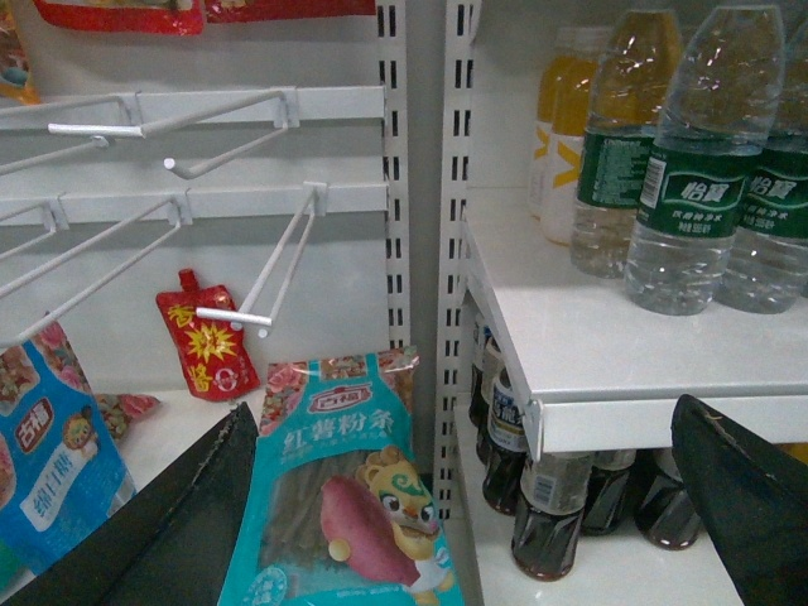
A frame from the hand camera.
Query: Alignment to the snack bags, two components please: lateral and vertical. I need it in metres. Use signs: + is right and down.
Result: -0.076, 0.313
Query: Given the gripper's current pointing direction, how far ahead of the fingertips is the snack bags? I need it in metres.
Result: 0.249
